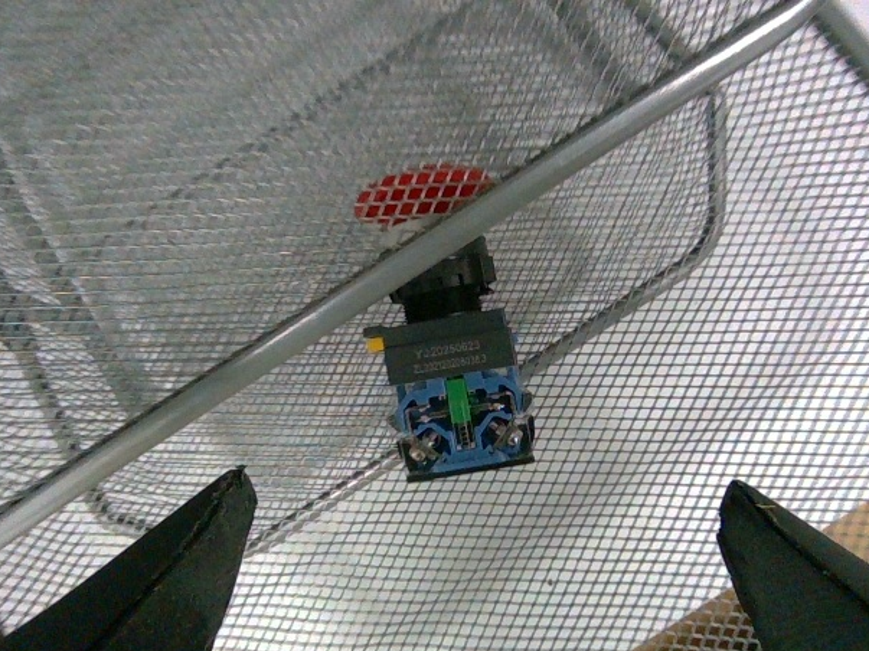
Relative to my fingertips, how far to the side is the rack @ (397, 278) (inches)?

0.6 inches left

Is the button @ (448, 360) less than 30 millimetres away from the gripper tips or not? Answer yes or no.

No

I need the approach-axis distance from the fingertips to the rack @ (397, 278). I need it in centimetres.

2.7 centimetres

